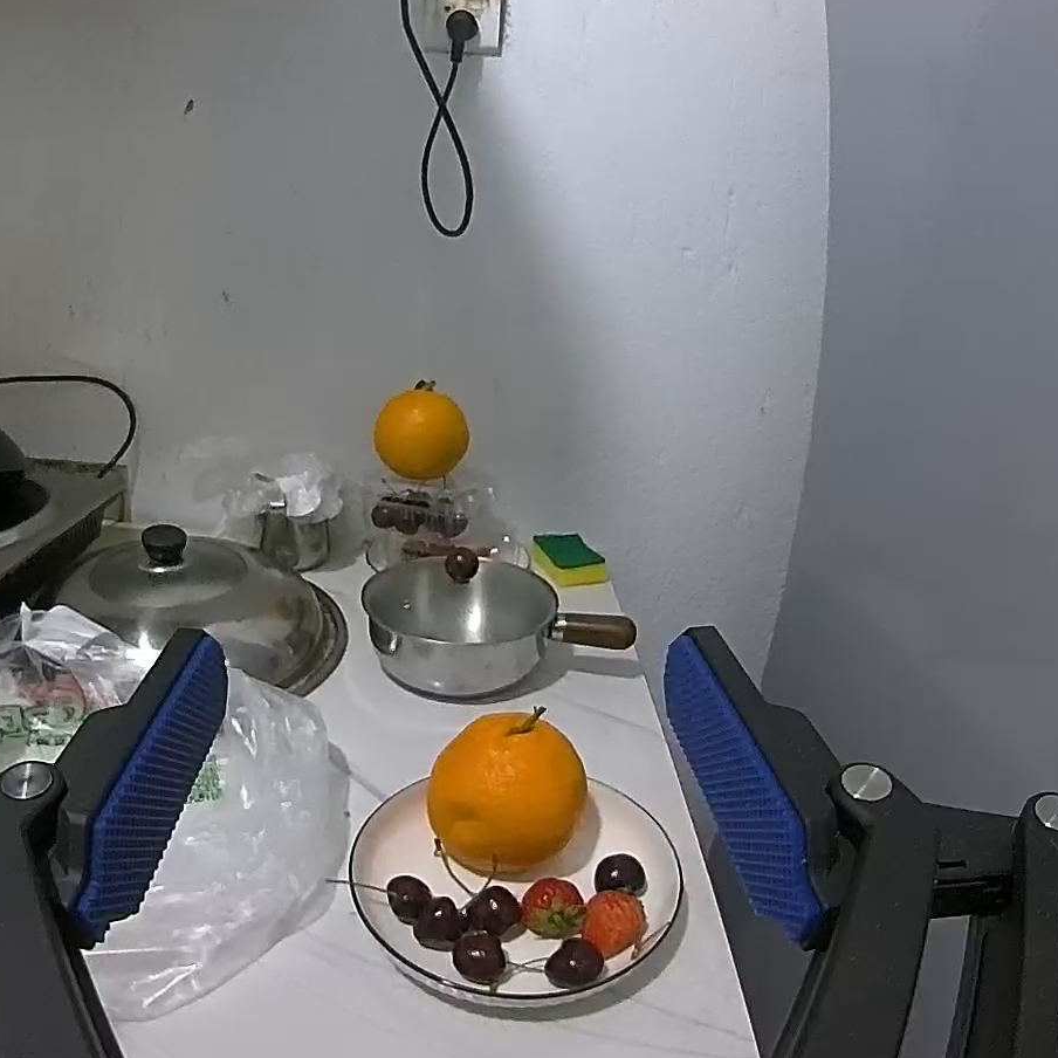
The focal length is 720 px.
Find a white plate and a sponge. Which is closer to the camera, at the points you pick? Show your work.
White plate: at (393, 845), depth ≈ 38.5 cm
Sponge: at (562, 555), depth ≈ 81.4 cm
Depths: 38.5 < 81.4
Closer: white plate
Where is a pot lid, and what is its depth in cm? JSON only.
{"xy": [165, 582], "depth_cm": 60.0}
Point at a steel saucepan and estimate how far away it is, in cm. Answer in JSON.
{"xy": [445, 618], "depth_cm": 62.7}
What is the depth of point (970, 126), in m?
0.347
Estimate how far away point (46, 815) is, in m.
0.069
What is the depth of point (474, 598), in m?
0.638
